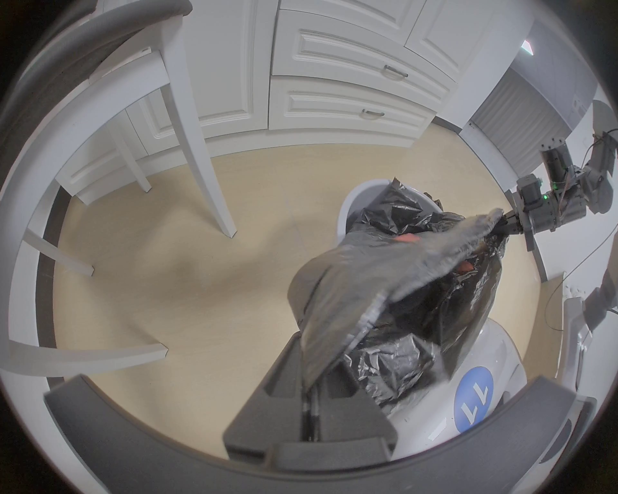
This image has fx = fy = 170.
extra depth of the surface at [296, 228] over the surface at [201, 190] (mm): 200
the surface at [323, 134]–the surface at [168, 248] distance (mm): 650
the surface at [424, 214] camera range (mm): 238
